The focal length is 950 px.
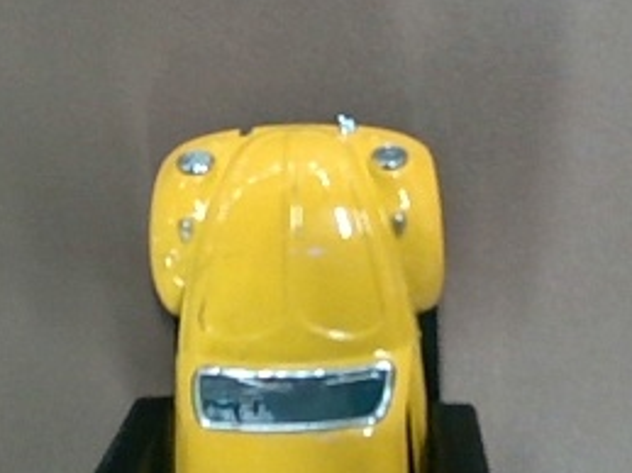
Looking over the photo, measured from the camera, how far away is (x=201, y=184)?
0.148 meters

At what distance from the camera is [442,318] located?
6.84 inches

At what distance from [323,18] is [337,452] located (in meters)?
0.072

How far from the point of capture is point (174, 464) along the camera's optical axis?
0.149m

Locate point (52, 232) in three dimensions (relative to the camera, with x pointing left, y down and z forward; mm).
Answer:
(47, -1, 174)

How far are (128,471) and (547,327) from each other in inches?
3.06

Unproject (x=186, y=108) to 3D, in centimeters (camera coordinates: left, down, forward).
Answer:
(2.3, -2.3, 16.8)

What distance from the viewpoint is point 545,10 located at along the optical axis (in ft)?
0.526

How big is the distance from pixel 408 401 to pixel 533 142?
0.172ft

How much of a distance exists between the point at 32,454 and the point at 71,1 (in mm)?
84

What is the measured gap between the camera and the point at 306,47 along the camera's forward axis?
16.4 centimetres

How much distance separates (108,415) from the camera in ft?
0.595

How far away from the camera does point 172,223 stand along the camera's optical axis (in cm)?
14.9

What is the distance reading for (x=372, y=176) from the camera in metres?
0.147

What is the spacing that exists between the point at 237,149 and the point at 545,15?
59mm

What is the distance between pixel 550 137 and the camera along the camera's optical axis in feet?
0.543

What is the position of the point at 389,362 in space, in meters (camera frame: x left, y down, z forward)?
(-0.011, 0.018, 0.143)
